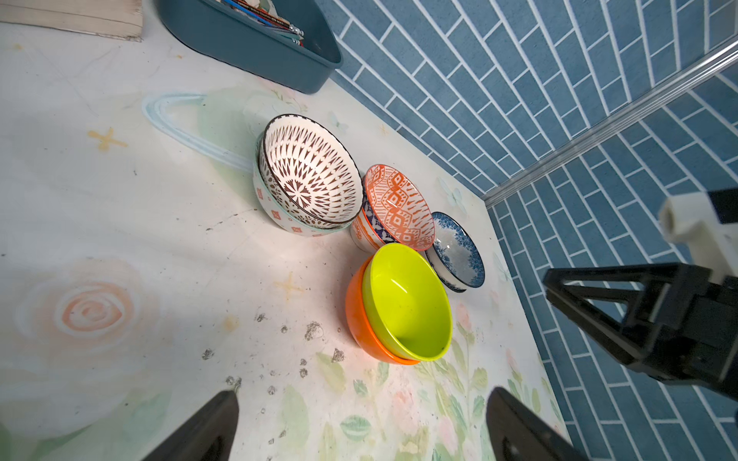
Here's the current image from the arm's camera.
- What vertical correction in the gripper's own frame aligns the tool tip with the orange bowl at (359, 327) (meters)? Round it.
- 0.08 m down
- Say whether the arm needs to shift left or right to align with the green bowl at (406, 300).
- right
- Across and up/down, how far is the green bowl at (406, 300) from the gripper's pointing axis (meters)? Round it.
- 0.05 m to the right, then 0.10 m down
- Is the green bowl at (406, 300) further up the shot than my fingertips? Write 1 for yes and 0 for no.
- 1
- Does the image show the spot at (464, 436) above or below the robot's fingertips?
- below
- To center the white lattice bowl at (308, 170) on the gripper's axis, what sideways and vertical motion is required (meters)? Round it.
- 0.06 m to the left, then 0.03 m up
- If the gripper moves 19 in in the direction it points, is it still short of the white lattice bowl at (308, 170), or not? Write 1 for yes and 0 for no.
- 0
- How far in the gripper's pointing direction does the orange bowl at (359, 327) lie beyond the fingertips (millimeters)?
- approximately 121 mm
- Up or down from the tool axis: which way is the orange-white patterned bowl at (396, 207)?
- down
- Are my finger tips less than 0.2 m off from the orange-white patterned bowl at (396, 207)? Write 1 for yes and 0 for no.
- 0
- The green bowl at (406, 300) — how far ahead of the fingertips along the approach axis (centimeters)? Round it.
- approximately 18 cm
